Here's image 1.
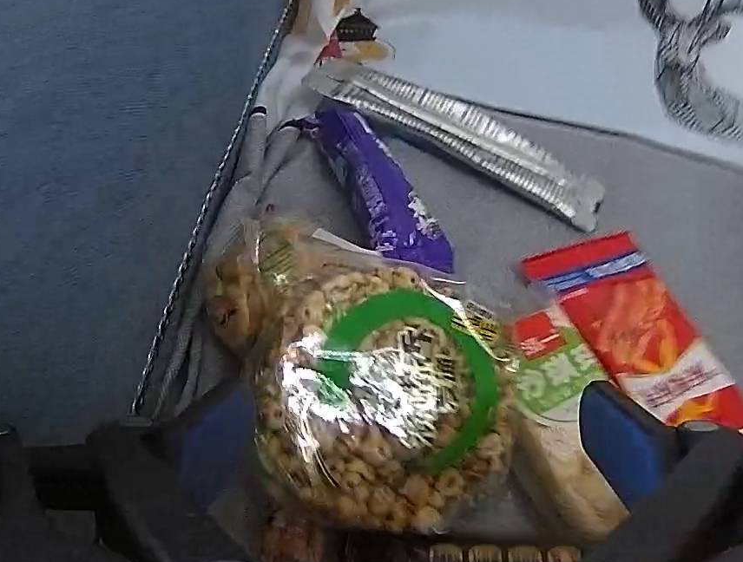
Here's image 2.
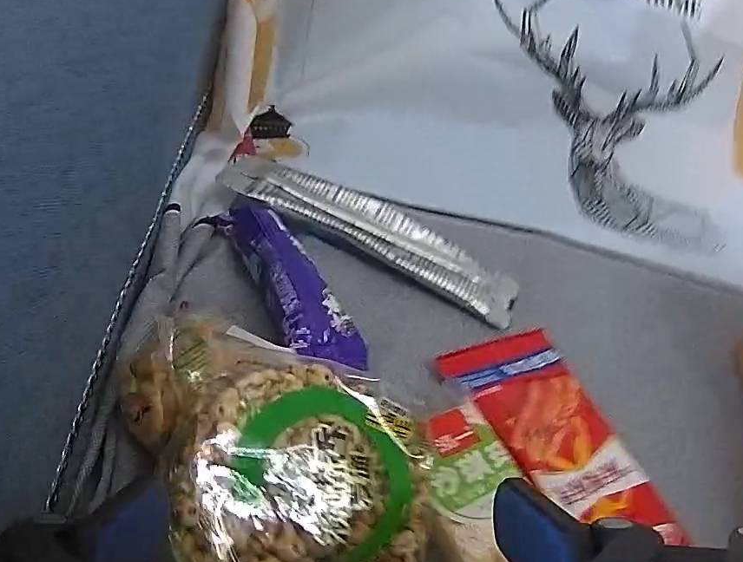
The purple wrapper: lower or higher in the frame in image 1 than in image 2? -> higher
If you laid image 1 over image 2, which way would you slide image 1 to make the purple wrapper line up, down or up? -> down
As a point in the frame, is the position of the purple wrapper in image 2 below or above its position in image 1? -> below
